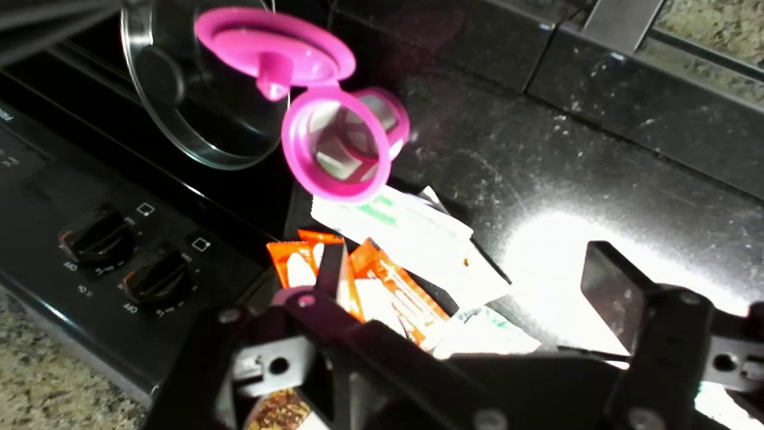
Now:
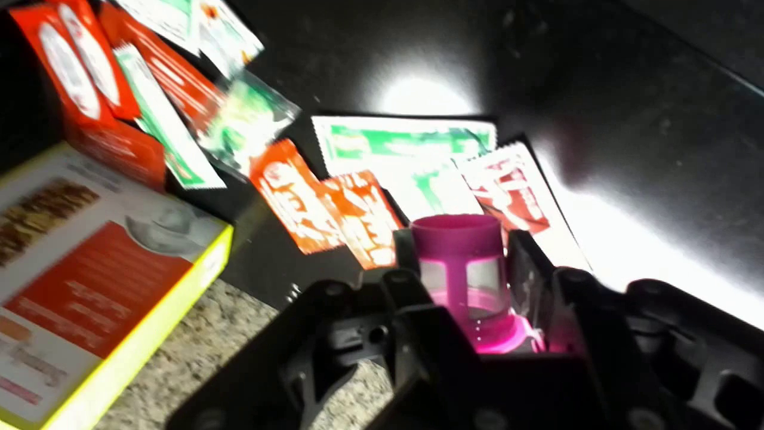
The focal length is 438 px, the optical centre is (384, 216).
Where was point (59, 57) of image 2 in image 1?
[301, 281]
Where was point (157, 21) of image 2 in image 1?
[410, 266]
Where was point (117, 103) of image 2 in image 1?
hidden
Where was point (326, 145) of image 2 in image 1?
hidden
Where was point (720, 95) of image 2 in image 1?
out of view
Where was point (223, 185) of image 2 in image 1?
hidden
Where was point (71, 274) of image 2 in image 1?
out of view
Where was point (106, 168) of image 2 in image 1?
hidden
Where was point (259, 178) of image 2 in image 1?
hidden
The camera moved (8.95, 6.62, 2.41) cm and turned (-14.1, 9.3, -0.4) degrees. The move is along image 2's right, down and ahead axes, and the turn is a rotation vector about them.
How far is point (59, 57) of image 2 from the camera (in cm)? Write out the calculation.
Match in image 1: (301, 281)
Lens distortion: small
With the camera's turn undone = (301, 281) rotated by (14.1, -9.3, 0.4) degrees = (225, 172)
Parallax in x = 225 - 59 = 166 px
Pixels from centre = 225 - 384 = -159 px
Depth = (focal length × move right - pixels from centre × move ahead) / parallax = (438 × 8.95 - (-159) × 2.41) / 166 = (3920.1 - (-383.19)) / 166 = 4303.29 / 166 = 25.9 cm
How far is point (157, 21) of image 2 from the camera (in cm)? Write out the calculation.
Match in image 1: (410, 266)
Lens distortion: small
With the camera's turn undone = (410, 266) rotated by (14.1, -9.3, 0.4) degrees = (338, 157)
Parallax in x = 338 - 157 = 181 px
Pixels from centre = 338 - 384 = -46 px
Depth = (focal length × move right - pixels from centre × move ahead) / parallax = (438 × 8.95 - (-46) × 2.41) / 181 = (3920.1 - (-110.86)) / 181 = 4030.96 / 181 = 22.3 cm
